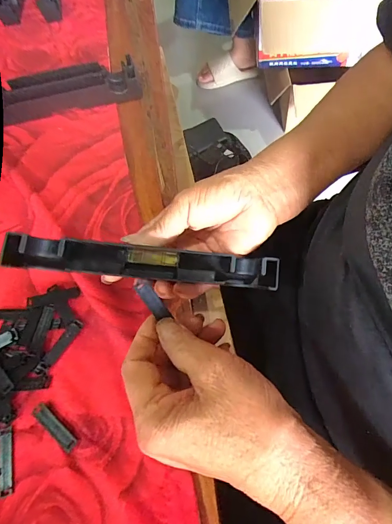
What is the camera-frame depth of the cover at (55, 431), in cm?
27.3
